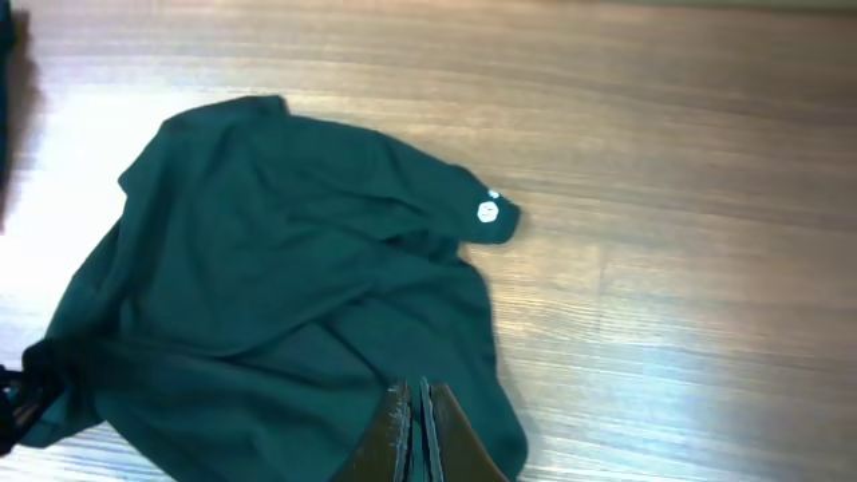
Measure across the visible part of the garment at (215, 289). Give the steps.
Physical size ≈ 42.6 cm
Endpoints: (67, 289), (485, 289)
Apparent size = 485 − 67 = 418 px
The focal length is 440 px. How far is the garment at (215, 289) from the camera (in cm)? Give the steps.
Depth = focal length × physical size ÷ apparent size = 440 × 42.6 ÷ 418 = 44.8 cm
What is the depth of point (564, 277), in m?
0.44
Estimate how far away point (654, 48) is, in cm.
48.9
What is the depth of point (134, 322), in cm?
43.5
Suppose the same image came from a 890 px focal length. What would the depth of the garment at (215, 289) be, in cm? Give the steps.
Depth = focal length × physical size ÷ apparent size = 890 × 42.6 ÷ 418 = 90.7 cm
